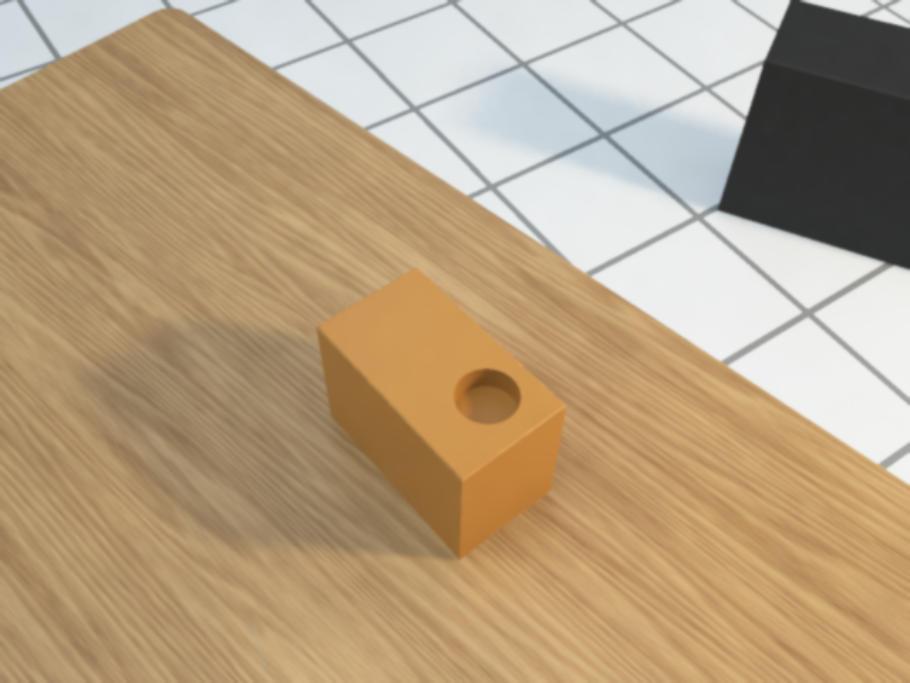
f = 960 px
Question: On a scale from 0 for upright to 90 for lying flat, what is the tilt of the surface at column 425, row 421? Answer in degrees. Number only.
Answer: 90

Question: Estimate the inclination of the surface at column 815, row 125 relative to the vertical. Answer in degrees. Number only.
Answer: 0

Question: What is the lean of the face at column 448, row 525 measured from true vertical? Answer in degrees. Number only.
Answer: 0

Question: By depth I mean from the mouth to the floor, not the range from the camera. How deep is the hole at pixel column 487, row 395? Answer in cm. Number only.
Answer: 0.9

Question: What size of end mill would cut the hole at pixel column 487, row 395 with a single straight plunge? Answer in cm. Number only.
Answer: 1.9

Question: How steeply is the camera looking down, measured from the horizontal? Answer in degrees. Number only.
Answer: 52

